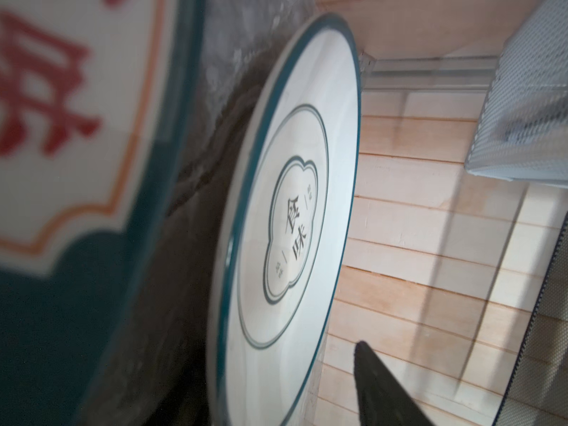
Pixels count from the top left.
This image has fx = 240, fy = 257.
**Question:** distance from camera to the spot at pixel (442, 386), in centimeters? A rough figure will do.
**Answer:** 40 centimeters

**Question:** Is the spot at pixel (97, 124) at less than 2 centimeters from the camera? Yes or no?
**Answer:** No

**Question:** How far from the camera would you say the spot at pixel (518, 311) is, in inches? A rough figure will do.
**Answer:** 14 inches

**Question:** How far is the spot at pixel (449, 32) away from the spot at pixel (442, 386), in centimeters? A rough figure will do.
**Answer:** 49 centimeters

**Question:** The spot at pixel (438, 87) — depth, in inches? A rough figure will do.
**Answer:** 13 inches

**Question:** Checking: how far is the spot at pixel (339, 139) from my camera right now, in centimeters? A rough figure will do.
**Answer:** 17 centimeters

